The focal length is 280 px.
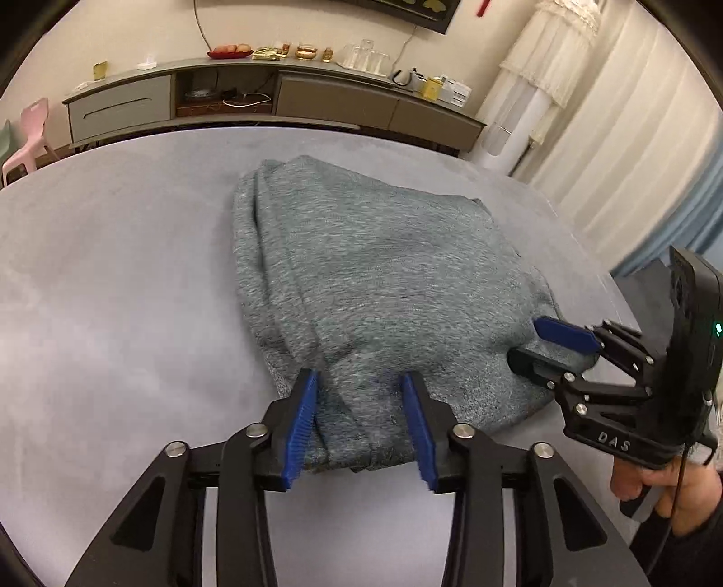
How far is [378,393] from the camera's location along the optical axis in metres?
0.126

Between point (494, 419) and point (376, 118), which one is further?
point (376, 118)

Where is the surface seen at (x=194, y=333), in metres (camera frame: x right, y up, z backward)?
(-0.107, -0.019, -0.160)

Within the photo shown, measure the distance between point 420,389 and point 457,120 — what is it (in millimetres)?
1479

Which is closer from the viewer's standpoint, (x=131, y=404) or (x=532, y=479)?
(x=532, y=479)

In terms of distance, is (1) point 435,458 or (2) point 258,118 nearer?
(1) point 435,458

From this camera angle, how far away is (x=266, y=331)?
15.0 centimetres

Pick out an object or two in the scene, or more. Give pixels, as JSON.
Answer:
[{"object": "grey knit garment", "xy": [384, 270]}, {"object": "long sideboard", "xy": [280, 90]}, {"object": "grey table", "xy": [113, 270]}]

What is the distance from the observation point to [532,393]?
0.541ft

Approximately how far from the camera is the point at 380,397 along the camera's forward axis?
0.413 feet

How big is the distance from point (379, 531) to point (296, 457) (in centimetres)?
10.0

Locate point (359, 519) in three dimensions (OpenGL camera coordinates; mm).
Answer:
(1, -122, -124)

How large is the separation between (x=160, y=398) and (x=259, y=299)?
0.292 feet

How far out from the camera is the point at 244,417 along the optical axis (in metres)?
0.141

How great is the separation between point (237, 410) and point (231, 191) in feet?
0.702

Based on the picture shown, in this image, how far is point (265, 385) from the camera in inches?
6.18

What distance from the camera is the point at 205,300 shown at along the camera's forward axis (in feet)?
0.577

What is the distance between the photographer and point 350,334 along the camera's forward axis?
0.134m
